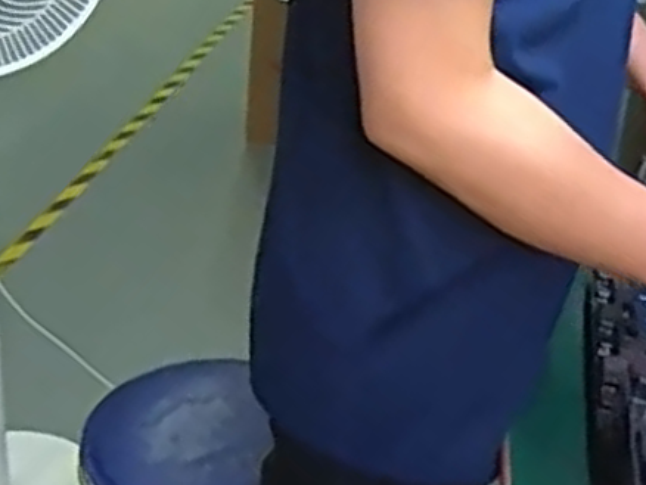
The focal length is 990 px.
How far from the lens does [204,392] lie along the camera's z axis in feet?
3.912

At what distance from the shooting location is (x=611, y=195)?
0.593 m

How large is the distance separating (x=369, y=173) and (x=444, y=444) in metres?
0.191

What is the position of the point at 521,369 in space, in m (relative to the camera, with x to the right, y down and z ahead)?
(0.131, 0.083, 0.672)

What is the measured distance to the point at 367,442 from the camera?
668 mm

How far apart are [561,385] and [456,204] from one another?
218 mm

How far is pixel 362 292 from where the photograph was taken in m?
0.655

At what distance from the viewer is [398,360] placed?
2.150 feet

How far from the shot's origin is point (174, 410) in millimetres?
1180

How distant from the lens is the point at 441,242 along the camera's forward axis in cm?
63.2

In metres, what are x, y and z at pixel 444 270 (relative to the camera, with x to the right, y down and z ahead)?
(0.077, 0.017, 0.639)

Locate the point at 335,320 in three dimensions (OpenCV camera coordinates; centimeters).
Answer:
(0.8, 5.2, 67.9)

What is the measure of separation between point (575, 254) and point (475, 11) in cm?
16.8

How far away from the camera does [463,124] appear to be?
0.562 meters

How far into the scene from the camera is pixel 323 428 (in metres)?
0.681

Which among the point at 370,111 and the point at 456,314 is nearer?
the point at 370,111

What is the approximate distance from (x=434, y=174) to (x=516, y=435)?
10.12 inches

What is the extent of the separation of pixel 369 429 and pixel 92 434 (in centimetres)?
61.4

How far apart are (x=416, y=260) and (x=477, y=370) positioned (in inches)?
3.50
